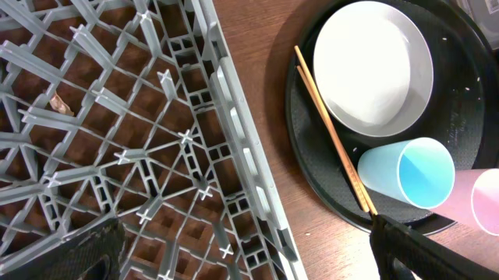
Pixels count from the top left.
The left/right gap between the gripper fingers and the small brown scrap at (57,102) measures 0.208 meters to the left.
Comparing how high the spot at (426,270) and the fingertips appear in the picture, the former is lower.
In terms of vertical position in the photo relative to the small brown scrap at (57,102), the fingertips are further down.
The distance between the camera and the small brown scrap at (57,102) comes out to 0.271 meters.
